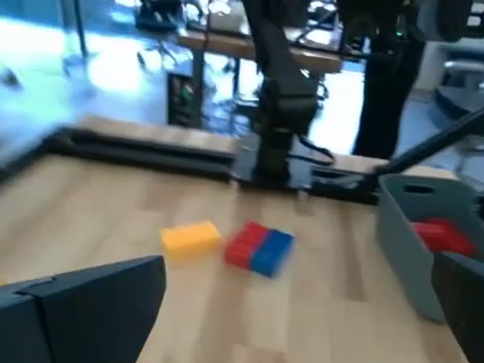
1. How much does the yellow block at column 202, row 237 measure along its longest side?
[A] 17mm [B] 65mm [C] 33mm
B
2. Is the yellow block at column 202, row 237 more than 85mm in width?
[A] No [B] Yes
A
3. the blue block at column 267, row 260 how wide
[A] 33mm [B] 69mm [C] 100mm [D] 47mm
A
